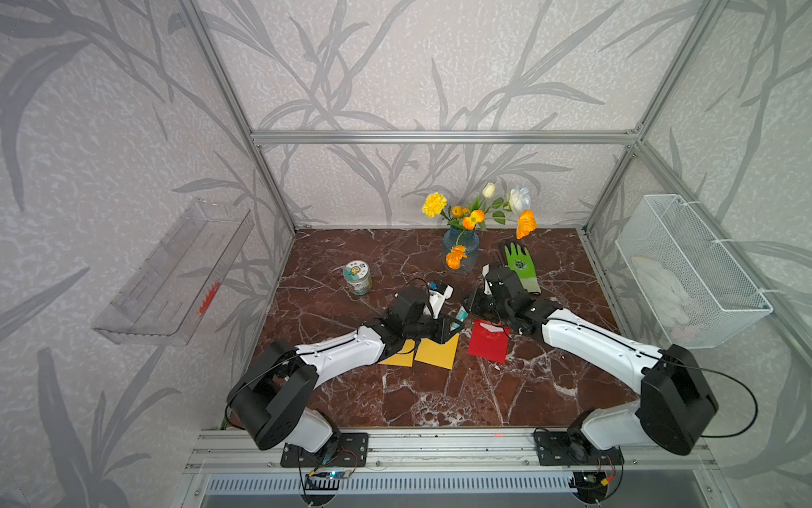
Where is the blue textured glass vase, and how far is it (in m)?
(468, 238), 1.014 m
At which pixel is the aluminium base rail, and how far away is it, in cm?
(206, 450), 76.2 cm
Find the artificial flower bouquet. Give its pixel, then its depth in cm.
(517, 207), 83.2 cm
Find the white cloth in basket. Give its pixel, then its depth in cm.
(662, 290), 78.3 cm
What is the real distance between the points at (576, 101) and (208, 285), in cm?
105.4
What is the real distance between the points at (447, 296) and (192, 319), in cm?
54.1
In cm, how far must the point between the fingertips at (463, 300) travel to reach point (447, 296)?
9.2
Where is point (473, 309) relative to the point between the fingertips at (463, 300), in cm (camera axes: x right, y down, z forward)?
1.2, 0.4, -10.8
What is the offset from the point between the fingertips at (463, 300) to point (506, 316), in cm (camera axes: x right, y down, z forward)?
7.3, 0.9, -17.7
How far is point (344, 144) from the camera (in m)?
1.002
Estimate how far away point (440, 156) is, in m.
1.044
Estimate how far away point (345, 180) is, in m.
1.109
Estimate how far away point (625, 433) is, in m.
0.541
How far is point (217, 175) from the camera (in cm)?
84.7
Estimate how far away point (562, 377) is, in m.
0.868
